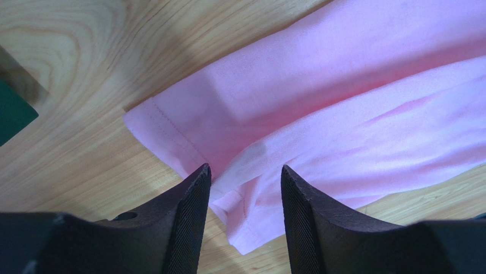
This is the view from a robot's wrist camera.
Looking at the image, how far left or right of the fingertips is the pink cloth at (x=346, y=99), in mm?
70 mm right.
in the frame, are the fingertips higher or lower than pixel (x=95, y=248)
Higher.
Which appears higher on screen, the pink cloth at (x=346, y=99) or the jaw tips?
The pink cloth at (x=346, y=99).
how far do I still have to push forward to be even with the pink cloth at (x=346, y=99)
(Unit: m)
0.051 m.
